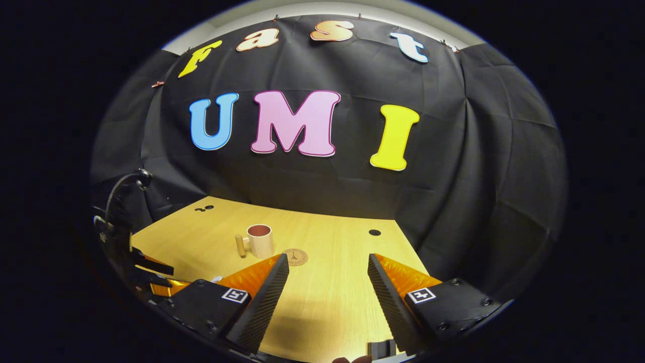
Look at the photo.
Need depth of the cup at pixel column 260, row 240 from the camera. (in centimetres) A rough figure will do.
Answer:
about 41 centimetres
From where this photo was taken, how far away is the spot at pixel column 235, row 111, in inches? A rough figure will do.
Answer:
about 22 inches
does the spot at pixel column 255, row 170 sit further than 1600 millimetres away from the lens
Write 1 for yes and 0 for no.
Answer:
0
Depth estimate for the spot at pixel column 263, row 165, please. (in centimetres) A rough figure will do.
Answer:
about 68 centimetres
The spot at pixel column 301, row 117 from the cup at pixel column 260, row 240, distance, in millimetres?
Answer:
about 526 millimetres
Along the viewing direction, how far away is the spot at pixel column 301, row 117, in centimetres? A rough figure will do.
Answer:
about 59 centimetres
